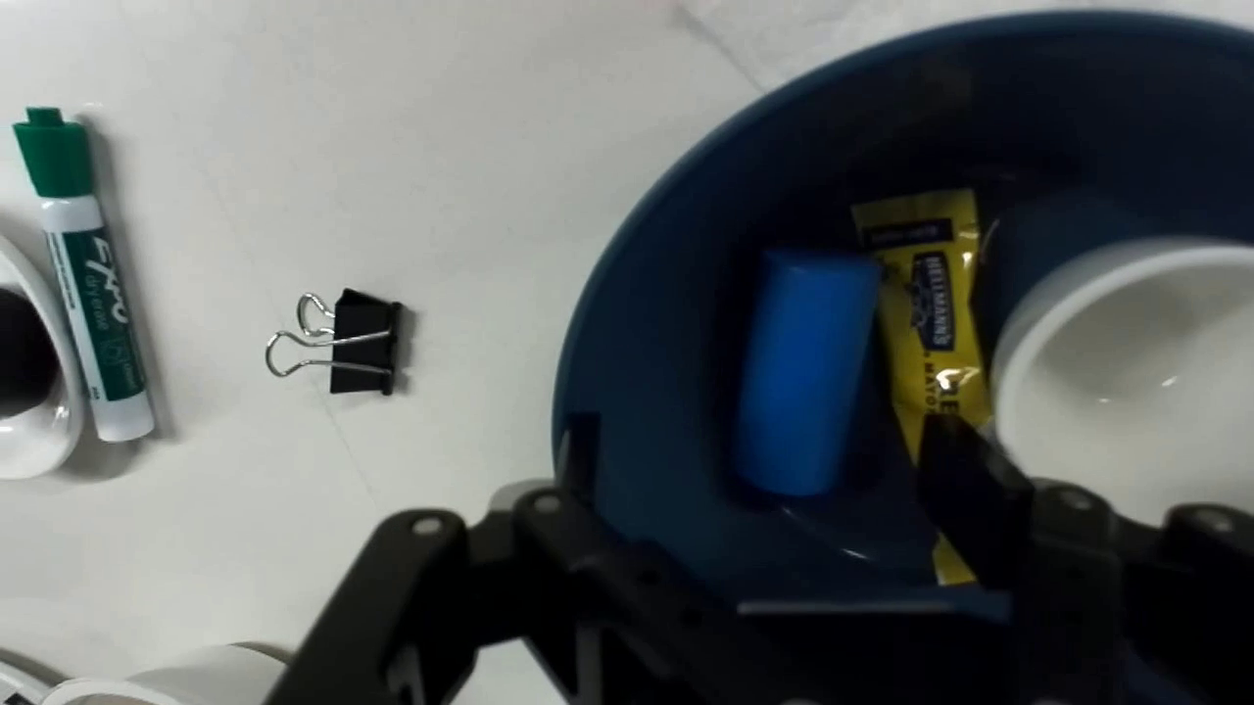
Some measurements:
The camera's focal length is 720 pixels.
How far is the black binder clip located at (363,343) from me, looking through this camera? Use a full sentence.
The black binder clip located at (363,343) is at a depth of 0.236 meters.
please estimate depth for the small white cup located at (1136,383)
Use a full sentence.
Looking through the camera, the small white cup located at (1136,383) is about 0.183 meters away.
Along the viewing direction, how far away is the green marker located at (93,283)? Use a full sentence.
Seen from the camera, the green marker located at (93,283) lies at a depth of 0.253 meters.
